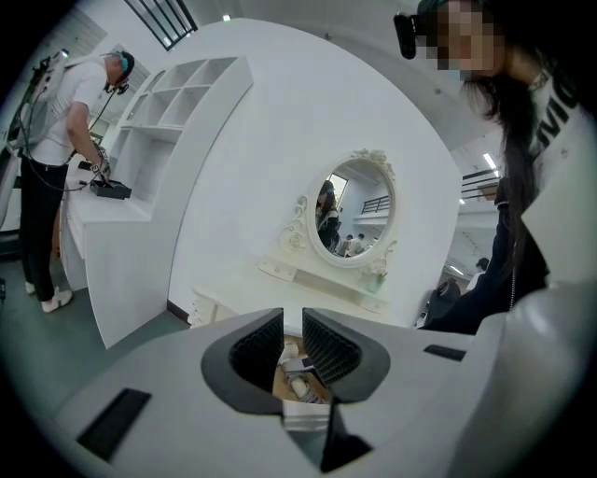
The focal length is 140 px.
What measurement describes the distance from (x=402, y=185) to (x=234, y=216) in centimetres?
100.5

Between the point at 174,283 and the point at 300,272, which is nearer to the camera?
the point at 300,272

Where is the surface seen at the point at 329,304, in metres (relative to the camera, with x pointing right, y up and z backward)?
(0.148, -0.293, -0.585)

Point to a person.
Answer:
(57, 141)

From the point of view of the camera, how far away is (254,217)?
2.428 feet

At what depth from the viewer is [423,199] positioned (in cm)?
70.9

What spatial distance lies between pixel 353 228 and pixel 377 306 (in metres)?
0.440

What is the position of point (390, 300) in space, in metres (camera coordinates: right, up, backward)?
(0.597, -0.389, -0.757)

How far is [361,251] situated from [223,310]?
70.8 centimetres

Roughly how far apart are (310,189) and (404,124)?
86.4 centimetres

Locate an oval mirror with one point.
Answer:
(358,210)

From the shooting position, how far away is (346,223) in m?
0.738

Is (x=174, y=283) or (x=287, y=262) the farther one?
(x=174, y=283)

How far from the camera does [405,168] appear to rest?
0.692 m

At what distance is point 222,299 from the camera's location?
0.339 metres

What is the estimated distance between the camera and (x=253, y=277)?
1.779ft

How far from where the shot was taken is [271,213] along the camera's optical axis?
28.82 inches

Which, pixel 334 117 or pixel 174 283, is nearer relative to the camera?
pixel 334 117

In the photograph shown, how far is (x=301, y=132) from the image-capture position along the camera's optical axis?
0.693 metres
